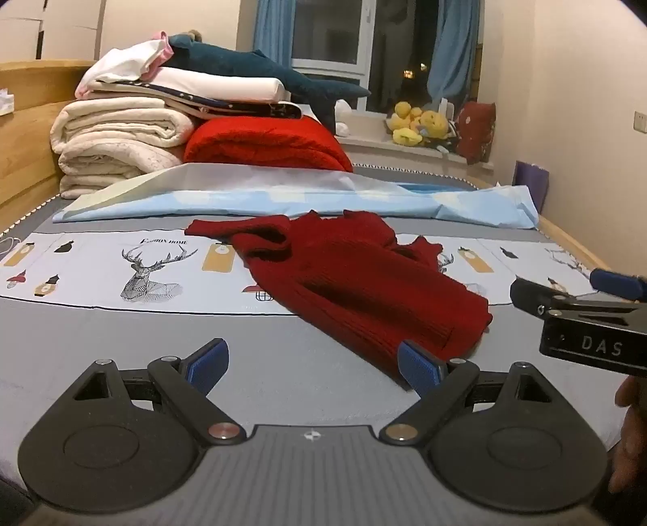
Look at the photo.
What's the distance from my viewpoint to pixel (229,425), in inches?
Answer:
2.4in.
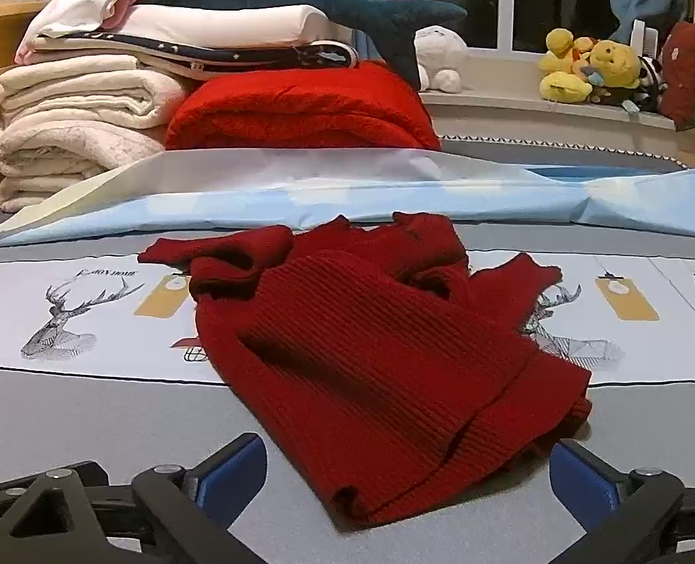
What's the distance from my viewpoint to pixel (431,486), in inches?
Answer:
13.4in.
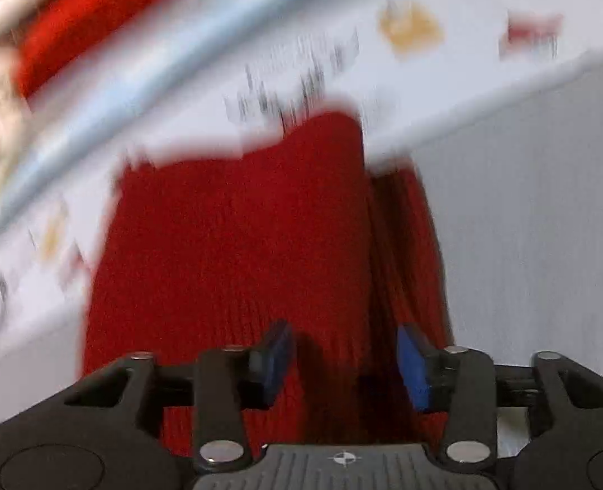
What's the distance from my viewpoint to pixel (199,82), in inches?
Answer:
24.4in.
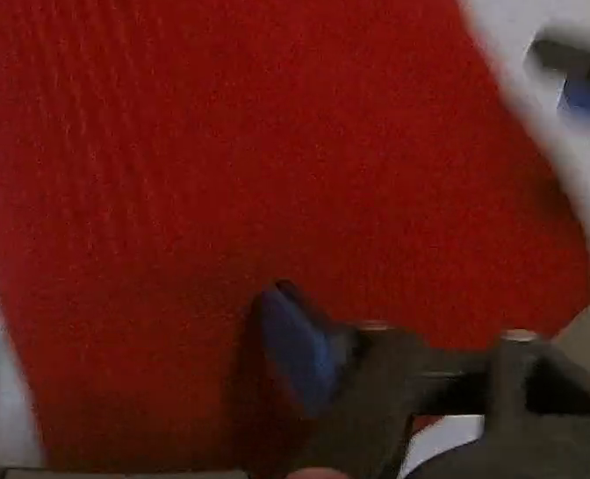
What's the distance from my viewpoint to pixel (381,350), in inches?
Answer:
4.0in.
